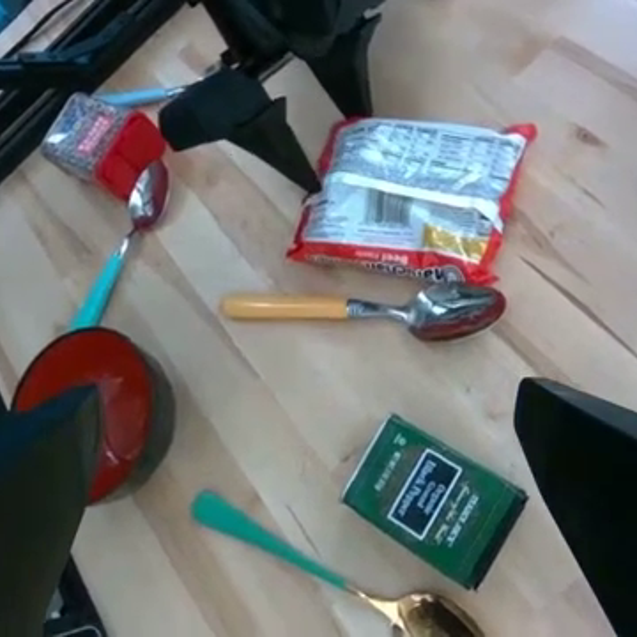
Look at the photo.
Question: If the arms must not cross, with one working from the image's left and the other from its right, which object goes to the left arm, the light-blue-handled spoon at <153, 184> or the packet at <404, 214>?
Answer: the light-blue-handled spoon

Question: Mirror this picture across its vertical midline: is the light-blue-handled spoon at <153, 184> now left or right of centre?
Answer: right

Question: Sweeping right in the camera image, does the gripper travel away from or toward the gold spoon at <423, 613>?
Answer: toward

Question: Zoomed in at the top of this image and scrolling down, which of the light-blue-handled spoon at <153, 184> or the gold spoon at <423, 613> comes into view first?
Answer: the light-blue-handled spoon

Question: As a diptych made by cutting this image in two, which panel omits the green tea box at <436, 501>, left or right?
Answer: left

Question: To centre the gold spoon at <423, 613> in the frame, would a left or right pan of the camera help?
Answer: right

